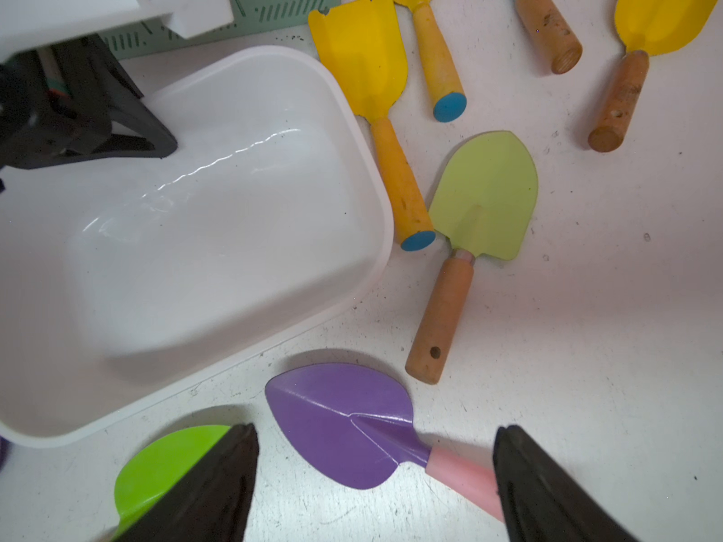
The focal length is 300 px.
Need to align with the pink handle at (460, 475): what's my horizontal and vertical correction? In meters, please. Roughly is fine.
Right 0.05m and down 0.11m.
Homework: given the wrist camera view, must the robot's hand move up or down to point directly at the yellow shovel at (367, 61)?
Up.
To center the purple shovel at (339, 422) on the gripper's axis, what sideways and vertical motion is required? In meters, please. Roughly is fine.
Left 0.03m and down 0.09m.
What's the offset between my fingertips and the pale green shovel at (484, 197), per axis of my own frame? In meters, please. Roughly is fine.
Right 0.08m, up 0.03m and forward 0.17m.
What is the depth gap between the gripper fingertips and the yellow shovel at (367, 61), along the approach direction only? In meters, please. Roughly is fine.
About 0.24m.
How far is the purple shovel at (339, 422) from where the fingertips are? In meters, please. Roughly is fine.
About 0.13m.
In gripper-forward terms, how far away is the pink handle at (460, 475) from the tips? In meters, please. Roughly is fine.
About 0.06m.
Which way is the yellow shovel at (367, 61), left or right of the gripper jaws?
Left.
